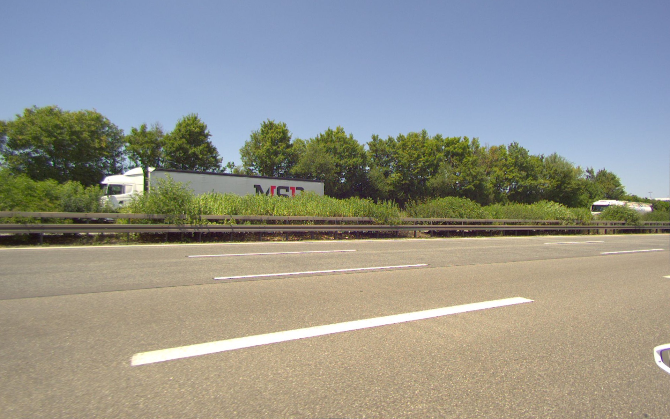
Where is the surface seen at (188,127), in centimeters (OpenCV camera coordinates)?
(-1543, -839, 3548)

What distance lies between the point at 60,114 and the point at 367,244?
3181 cm

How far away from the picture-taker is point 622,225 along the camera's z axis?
3352 cm

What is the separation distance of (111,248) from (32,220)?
3760mm

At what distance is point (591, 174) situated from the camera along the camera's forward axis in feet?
249

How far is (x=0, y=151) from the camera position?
30.9 meters

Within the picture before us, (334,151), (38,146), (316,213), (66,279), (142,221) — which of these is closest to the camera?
(66,279)

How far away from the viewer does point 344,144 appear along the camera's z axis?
44.5m

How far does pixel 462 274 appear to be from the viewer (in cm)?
814

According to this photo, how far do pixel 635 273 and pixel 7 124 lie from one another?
136 feet

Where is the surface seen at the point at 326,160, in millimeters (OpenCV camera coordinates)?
(-1304, -6046, 41630)

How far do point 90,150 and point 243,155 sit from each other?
1542cm

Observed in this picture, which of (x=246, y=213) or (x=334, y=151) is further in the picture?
(x=334, y=151)

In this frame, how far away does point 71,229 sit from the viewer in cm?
1251

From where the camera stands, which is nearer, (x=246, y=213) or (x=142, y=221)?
(x=142, y=221)

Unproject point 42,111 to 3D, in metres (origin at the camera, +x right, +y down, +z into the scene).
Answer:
(-26.09, -8.51, 30.42)

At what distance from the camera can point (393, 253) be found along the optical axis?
11670 millimetres

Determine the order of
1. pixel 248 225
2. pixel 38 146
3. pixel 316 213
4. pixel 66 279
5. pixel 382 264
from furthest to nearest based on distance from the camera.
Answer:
pixel 38 146 > pixel 316 213 > pixel 248 225 > pixel 382 264 > pixel 66 279

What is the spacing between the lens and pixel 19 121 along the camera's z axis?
28.9m

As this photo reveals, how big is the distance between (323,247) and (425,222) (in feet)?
31.2

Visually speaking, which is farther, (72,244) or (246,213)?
(246,213)

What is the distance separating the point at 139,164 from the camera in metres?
34.5

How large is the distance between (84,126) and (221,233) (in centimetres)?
2483
